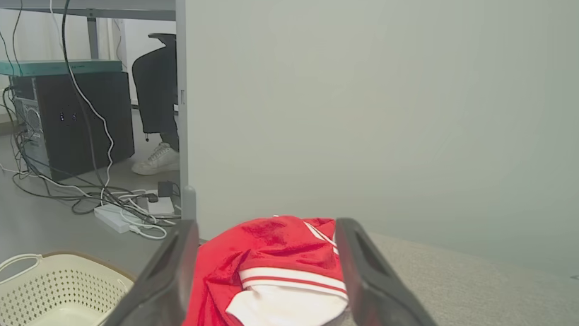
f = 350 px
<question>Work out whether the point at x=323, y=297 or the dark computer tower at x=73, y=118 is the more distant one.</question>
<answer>The farther one is the dark computer tower at x=73, y=118.</answer>
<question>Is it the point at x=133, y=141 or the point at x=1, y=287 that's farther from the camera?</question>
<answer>The point at x=133, y=141 is the more distant one.</answer>
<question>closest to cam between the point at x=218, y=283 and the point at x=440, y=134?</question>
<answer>The point at x=218, y=283 is closest.</answer>
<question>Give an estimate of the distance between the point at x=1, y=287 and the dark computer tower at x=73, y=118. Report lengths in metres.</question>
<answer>~1.089 m</answer>
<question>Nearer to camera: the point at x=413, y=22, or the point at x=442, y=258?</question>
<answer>That would be the point at x=442, y=258.</answer>
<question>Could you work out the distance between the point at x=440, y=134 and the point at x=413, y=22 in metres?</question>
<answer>My estimate is 0.228 m.</answer>
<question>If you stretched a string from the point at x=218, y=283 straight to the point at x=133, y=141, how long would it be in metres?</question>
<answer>Estimated: 1.912 m.</answer>
